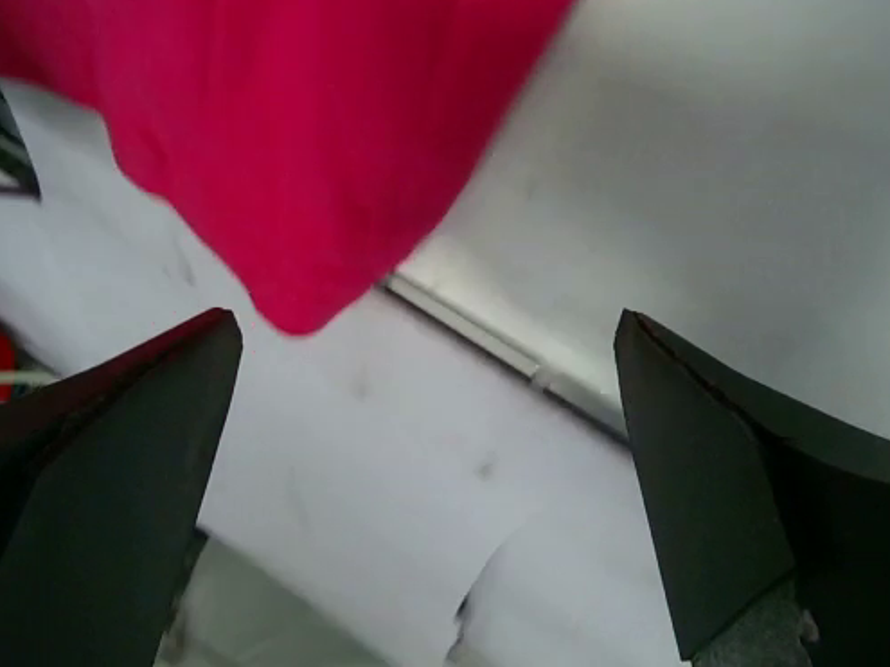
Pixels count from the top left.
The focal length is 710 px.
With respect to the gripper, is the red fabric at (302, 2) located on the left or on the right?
left
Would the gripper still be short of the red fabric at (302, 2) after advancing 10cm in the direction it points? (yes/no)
No.
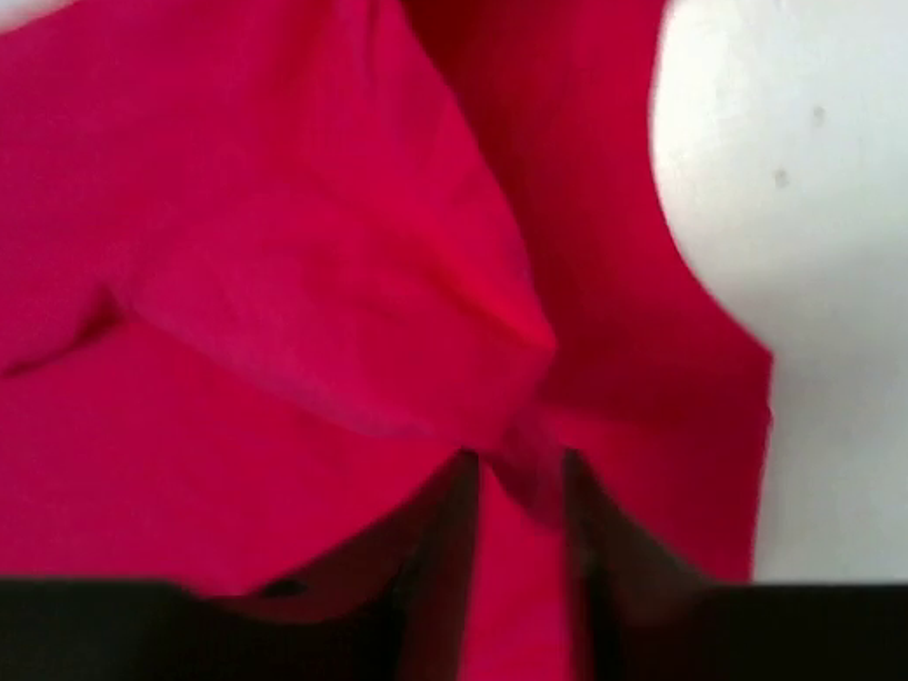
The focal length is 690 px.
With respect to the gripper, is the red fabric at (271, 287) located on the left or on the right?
left
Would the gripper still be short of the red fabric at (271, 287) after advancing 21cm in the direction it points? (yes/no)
No.
